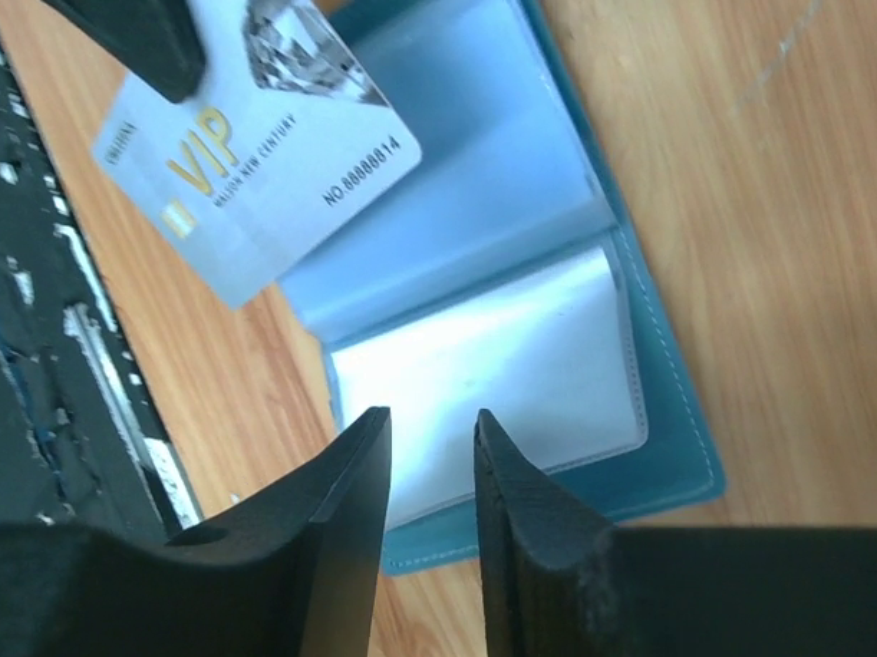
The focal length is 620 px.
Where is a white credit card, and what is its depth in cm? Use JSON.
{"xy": [249, 165], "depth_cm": 13.1}
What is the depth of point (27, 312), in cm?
24.9
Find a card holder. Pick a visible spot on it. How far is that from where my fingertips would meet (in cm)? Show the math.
Where the fingertips would meet: at (427, 422), depth ~ 14.9 cm
Card holder: at (497, 235), depth ~ 16.2 cm
Ahead = object depth - fingertip depth = 16.2 - 14.9 = 1.3 cm
Right of the fingertips ~ 1.8 cm
Down from the fingertips ~ -4.7 cm
Total distance = sqrt(ahead**2 + right**2 + down**2) = sqrt(1.3**2 + 1.8**2 + (-4.7)**2) = 5.2 cm
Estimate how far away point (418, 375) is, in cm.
17.6
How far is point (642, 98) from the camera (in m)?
0.157
